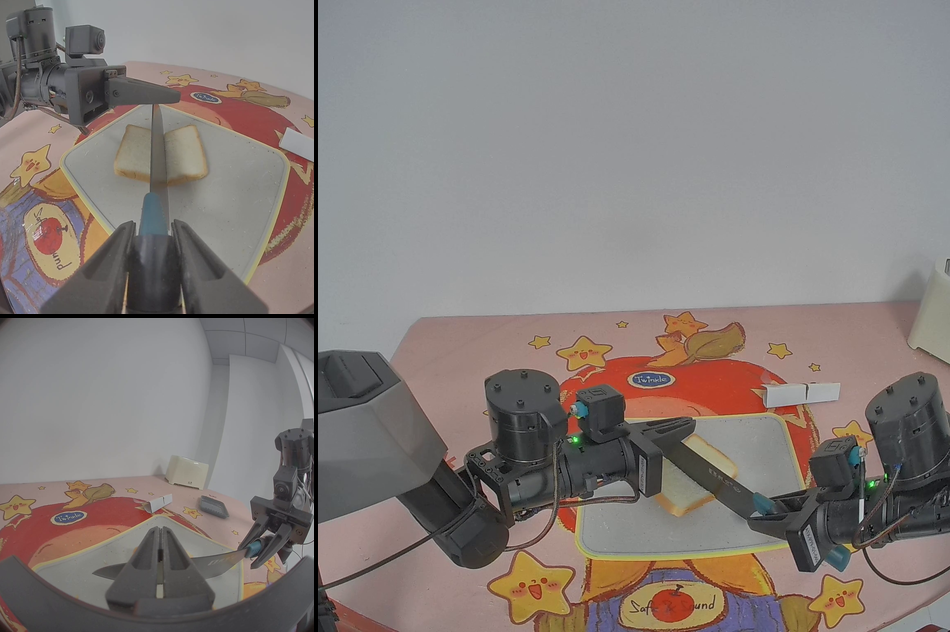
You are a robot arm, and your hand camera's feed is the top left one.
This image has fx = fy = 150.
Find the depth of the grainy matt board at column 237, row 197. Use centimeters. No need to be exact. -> Somewhere near 14 cm.
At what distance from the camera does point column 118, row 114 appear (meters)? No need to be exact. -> Somewhere near 0.27 m.
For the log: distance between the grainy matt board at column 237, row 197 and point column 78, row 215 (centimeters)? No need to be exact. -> Estimated: 16 cm.
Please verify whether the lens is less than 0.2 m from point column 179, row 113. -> No.
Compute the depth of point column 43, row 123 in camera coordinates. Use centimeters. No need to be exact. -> That's 29 cm.
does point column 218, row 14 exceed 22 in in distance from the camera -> No.
